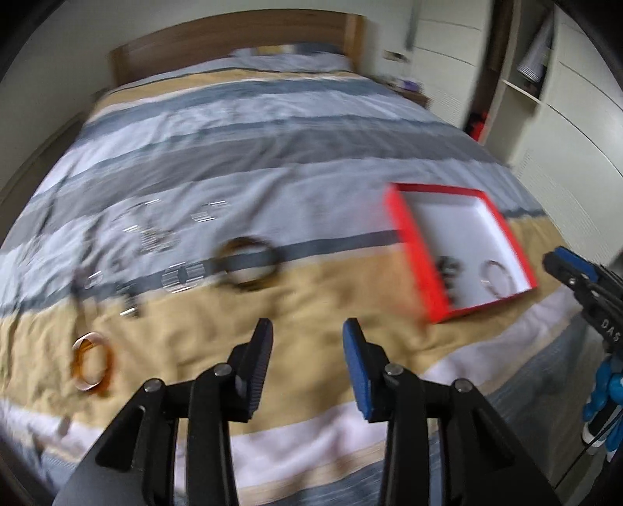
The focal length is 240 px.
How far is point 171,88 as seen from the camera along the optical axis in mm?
859

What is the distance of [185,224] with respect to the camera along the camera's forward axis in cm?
30.4

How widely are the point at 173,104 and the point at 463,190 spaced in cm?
107.3

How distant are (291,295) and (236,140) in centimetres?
39.6

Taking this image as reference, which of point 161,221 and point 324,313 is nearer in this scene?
point 324,313

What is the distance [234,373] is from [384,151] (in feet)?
1.638

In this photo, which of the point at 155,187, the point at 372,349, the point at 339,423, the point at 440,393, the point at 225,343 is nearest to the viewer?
the point at 440,393

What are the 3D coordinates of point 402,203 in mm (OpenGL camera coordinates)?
(126, 78, -296)

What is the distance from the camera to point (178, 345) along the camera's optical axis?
203 mm

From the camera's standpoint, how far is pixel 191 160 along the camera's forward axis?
0.406 meters

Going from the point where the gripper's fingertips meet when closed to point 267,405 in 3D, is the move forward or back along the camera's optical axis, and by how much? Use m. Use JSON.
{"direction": "forward", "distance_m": 0.050}

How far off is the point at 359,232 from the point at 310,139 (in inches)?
10.95

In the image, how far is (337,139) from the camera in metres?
0.473

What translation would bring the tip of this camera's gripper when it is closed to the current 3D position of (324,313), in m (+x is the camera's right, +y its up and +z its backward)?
(0.017, -0.017, -0.108)

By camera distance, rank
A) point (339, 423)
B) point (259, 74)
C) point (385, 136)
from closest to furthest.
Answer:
point (339, 423) → point (385, 136) → point (259, 74)

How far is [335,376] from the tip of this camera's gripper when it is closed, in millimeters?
102

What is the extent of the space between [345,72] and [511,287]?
4.884 feet

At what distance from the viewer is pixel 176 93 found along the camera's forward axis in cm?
83.4

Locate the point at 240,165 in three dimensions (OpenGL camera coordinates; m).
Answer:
(-0.123, 0.176, -0.397)

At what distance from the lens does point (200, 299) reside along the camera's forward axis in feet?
0.780

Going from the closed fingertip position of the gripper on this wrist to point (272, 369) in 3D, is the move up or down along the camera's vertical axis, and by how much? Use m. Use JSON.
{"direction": "down", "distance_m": 0.063}

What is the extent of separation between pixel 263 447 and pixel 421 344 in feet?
0.624

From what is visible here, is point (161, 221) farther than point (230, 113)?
No

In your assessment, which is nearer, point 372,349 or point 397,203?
point 372,349

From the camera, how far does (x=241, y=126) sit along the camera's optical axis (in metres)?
0.516

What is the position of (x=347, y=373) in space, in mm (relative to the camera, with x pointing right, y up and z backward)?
(36, -103, -204)

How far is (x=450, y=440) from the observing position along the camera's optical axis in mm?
46
